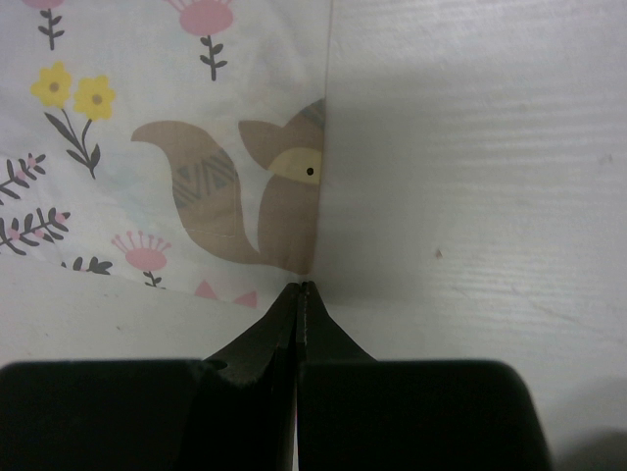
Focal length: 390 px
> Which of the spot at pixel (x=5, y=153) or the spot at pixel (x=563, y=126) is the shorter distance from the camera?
The spot at pixel (x=563, y=126), it seems.
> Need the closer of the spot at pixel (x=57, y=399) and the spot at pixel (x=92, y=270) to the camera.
The spot at pixel (x=57, y=399).
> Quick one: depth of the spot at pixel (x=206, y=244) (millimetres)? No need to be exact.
Around 152 millimeters.
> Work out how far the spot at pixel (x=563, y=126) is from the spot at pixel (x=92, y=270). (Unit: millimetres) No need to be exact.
Estimated: 186 millimeters.
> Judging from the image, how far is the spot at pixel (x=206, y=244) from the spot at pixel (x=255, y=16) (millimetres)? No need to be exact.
roughly 82 millimeters
